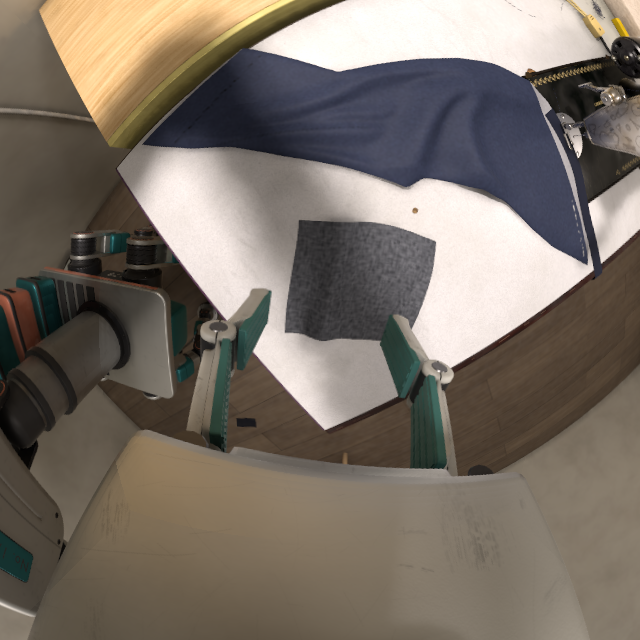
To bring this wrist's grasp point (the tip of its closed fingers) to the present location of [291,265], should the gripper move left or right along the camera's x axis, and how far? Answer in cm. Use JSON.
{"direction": "left", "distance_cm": 3.5}

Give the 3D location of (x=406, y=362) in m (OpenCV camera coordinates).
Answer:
(0.046, 0.022, 0.142)

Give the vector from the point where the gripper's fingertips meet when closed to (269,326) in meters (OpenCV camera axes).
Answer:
(-0.063, 0.002, 0.146)

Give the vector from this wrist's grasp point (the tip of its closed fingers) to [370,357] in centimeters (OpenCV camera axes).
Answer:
(5.6, 3.9, 16.1)

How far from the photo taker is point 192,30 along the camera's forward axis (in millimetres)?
152

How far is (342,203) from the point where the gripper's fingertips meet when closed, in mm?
149

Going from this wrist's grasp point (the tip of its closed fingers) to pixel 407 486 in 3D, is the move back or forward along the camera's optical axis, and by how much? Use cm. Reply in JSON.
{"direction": "back", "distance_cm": 12.4}

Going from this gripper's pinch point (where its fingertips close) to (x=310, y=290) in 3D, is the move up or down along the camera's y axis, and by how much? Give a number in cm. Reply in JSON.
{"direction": "up", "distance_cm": 3.7}

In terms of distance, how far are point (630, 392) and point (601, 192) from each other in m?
2.46

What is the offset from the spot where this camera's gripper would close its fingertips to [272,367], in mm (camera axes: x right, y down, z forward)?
(-64, 53, 170)

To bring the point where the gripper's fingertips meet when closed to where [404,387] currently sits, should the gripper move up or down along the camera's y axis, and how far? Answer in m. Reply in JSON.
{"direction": "down", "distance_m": 0.029}

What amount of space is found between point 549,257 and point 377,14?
0.35m

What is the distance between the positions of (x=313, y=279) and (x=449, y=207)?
16.4 cm

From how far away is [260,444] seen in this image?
1.50 meters

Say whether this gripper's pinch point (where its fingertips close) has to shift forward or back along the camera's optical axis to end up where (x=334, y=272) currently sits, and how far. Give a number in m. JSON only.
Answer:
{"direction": "forward", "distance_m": 0.108}

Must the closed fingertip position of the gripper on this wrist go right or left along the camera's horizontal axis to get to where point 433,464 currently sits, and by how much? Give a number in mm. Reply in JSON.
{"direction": "right", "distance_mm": 32}

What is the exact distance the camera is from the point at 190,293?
1.11 metres

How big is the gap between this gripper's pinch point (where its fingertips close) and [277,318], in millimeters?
151

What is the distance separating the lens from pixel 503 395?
52.26 inches

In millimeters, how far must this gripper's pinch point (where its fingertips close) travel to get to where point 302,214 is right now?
146
